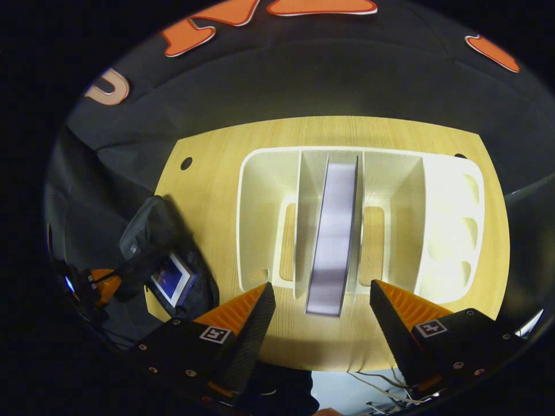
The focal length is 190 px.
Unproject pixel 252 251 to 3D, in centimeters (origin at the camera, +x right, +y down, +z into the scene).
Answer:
(-4.2, 8.1, 29.9)

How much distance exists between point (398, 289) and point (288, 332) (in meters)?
0.340

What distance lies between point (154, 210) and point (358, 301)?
617mm

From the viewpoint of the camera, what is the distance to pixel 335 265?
0.132m

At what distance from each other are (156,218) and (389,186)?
598mm

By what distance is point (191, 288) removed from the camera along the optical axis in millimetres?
426

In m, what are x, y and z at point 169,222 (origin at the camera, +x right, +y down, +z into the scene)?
(-0.311, 0.043, 0.465)

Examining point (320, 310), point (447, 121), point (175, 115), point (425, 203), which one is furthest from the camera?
point (175, 115)

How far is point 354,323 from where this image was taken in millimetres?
285

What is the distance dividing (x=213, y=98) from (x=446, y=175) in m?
0.525

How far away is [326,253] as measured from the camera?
0.137 m

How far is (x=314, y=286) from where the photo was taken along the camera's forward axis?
0.134 metres

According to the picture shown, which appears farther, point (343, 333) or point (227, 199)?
point (227, 199)

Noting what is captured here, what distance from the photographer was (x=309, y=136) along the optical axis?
45.9 cm

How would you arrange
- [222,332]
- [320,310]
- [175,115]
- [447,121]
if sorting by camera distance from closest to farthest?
[222,332], [320,310], [447,121], [175,115]

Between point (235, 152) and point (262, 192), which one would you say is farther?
point (235, 152)

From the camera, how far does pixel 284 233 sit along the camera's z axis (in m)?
0.389

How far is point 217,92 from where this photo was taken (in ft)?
1.159

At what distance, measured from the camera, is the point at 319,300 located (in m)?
0.129

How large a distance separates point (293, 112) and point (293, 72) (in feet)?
0.598

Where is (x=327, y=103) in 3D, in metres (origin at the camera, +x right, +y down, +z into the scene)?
(0.106, -0.290, 0.372)

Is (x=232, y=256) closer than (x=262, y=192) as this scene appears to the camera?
No

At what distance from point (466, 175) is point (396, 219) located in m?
0.165
